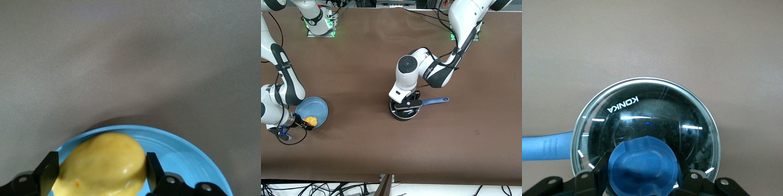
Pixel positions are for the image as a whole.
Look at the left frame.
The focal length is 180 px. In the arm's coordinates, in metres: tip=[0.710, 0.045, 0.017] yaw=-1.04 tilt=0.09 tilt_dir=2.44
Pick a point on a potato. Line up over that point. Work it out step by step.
Potato: at (103, 168)
Going straight down, the gripper lands at: (103, 158)
Gap right in the picture ≈ 0.004 m
Gap up in the picture ≈ 0.006 m (as if seen from straight overhead; perspective puts the point's pixel below the landing spot)
Picture right, in the arm's axes = (cos(yaw), sin(yaw)) = (cos(-1.04), sin(-1.04)) = (0.506, -0.862)
Picture up, in the arm's axes = (-sin(yaw), cos(yaw)) = (0.862, 0.506)
Move = gap right · picture right + gap up · picture up = 0.004 · (0.506, -0.862) + 0.006 · (0.862, 0.506) = (0.007, 0.000) m
Goal = tip + move = (0.710, 0.045) + (0.007, 0.000) = (0.717, 0.045) m
Length of the move = √(0.007² + 0.000²) = 0.007 m
Lined up already (within 0.02 m)? 0.007 < 0.02, so yes
